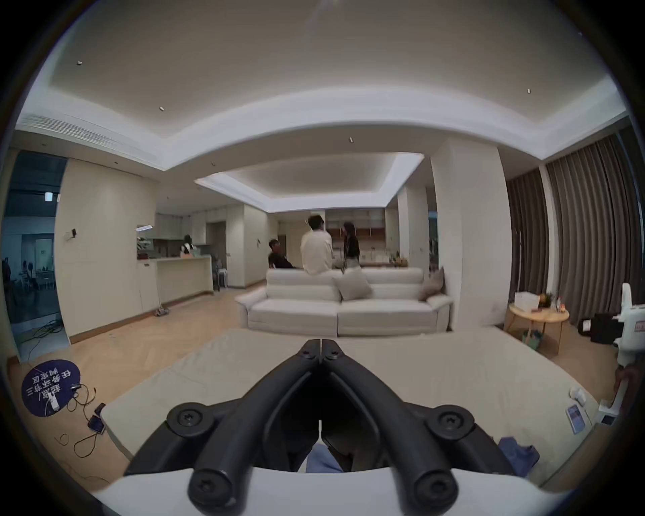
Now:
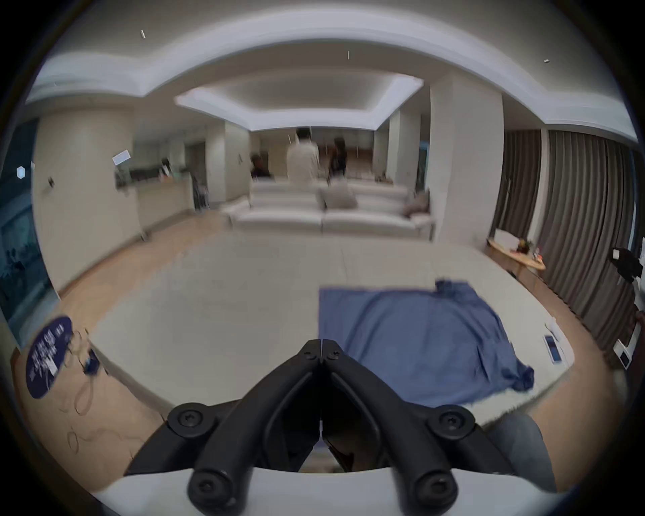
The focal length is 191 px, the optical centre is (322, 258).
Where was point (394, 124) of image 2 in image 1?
[402, 200]
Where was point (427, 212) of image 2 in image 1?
[444, 292]
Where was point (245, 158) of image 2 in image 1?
[263, 241]
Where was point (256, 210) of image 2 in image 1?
[272, 300]
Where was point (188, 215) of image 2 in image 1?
[207, 294]
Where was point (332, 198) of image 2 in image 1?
[347, 287]
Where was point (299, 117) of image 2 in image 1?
[313, 199]
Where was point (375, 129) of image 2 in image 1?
[385, 206]
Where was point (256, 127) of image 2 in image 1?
[273, 209]
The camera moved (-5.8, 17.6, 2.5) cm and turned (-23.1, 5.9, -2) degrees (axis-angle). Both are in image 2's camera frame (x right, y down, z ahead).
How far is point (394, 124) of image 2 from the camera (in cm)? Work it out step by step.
Same point in image 1: (402, 200)
Lens distortion: too large to triangulate
Depth ≈ 332.3 cm
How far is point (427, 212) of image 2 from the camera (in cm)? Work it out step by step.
Same point in image 1: (444, 292)
Lens distortion: too large to triangulate
Depth ≈ 217.9 cm
